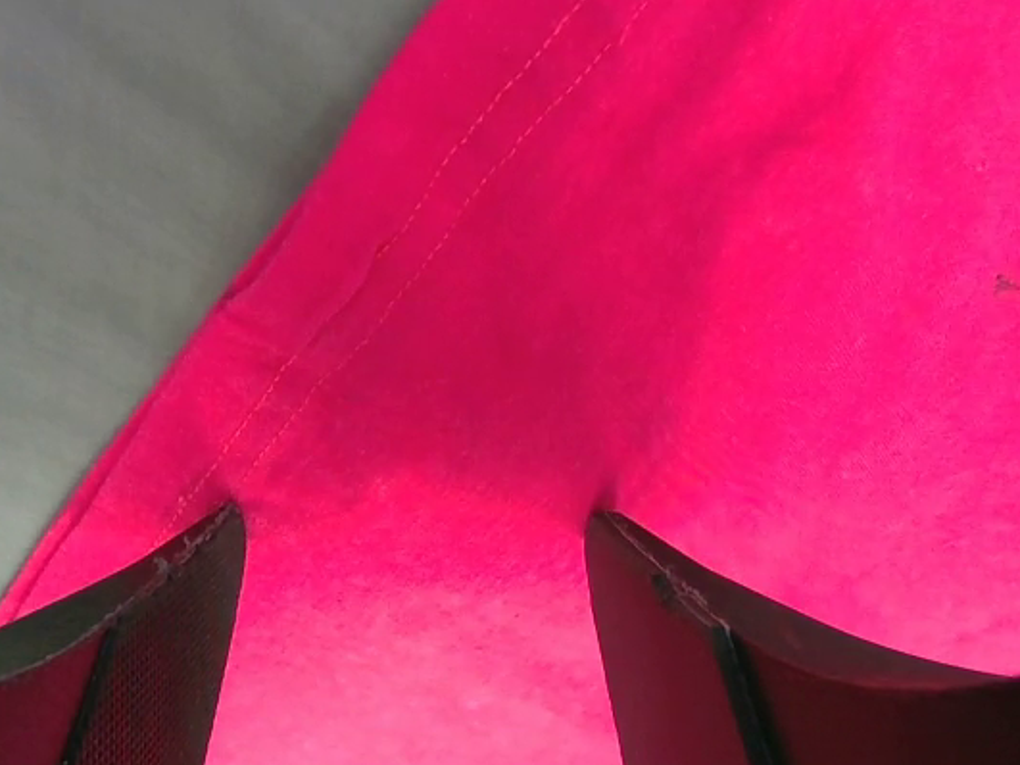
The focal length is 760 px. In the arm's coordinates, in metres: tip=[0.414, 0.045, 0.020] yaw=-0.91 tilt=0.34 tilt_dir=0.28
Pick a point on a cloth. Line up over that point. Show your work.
Cloth: at (677, 246)
Spot straight below the gripper: (420, 521)
Offset right in the image ≈ 0.044 m
Offset up in the image ≈ 0.053 m
Image right, in the arm's axes = (cos(yaw), sin(yaw)) = (cos(-0.91), sin(-0.91)) = (0.614, -0.790)
Image up, in the arm's axes = (-sin(yaw), cos(yaw)) = (0.790, 0.614)
Move = offset right * image right + offset up * image up = 0.044 * (0.614, -0.790) + 0.053 * (0.790, 0.614) = (0.069, -0.002) m
Target = tip + move = (0.414, 0.045) + (0.069, -0.002) = (0.483, 0.043) m
Distance to move = sqrt(0.069^2 + (-0.002)^2) = 0.069 m
Already lined up (within 0.02 m)? 0.069 >= 0.02, so no
